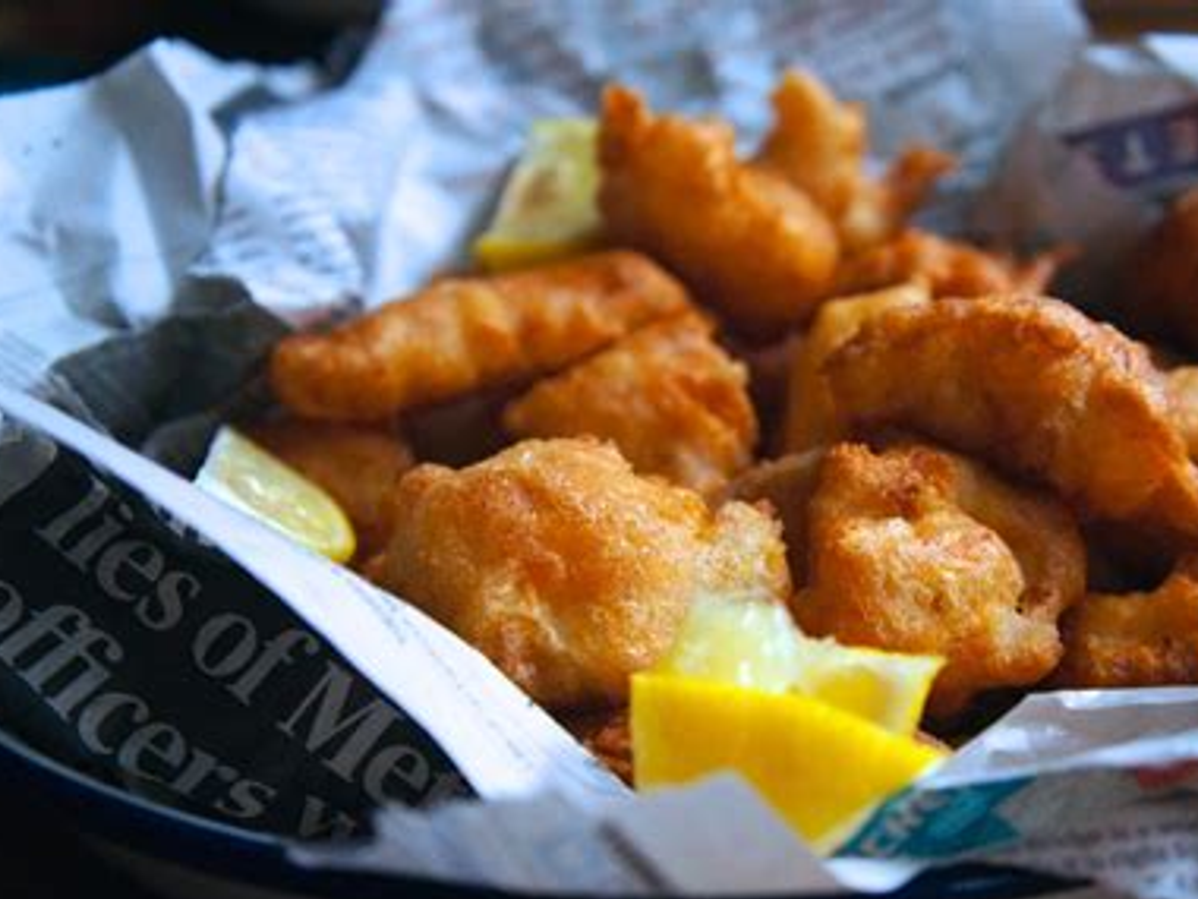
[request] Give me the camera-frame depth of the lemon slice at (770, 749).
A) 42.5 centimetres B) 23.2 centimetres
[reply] A
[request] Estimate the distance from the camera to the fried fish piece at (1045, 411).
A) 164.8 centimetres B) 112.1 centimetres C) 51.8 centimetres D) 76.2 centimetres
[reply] C
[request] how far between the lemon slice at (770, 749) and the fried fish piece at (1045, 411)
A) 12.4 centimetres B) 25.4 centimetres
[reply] A
